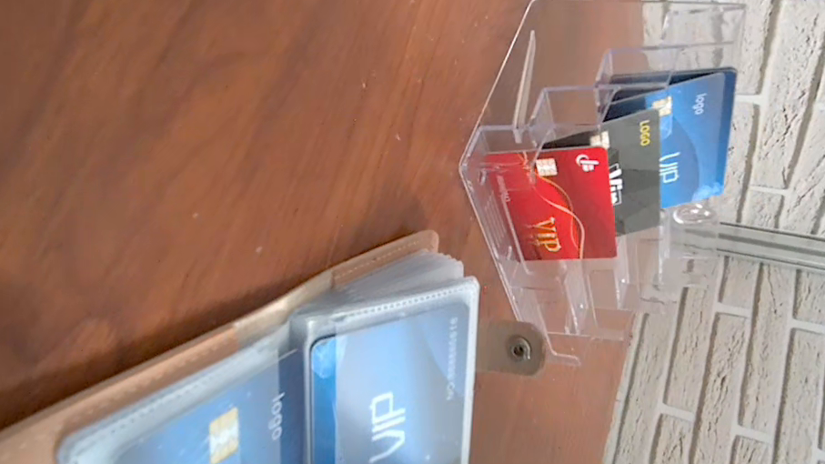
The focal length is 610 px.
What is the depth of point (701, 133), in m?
0.295
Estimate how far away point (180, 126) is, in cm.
13.3
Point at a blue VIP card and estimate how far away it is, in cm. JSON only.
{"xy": [691, 105], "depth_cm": 28.1}
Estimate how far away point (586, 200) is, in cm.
29.1
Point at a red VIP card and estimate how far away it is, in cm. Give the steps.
Pixel: (552, 191)
Edges: (506, 210), (611, 200)
Apparent span = sqrt((611 - 506)**2 + (210 - 200)**2) = 105 px
True span ~ 5.0 cm
Depth = focal length * true span / apparent span = 610 * 5.0 / 105 = 29.0 cm
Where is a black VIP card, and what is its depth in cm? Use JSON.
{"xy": [625, 135], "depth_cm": 27.7}
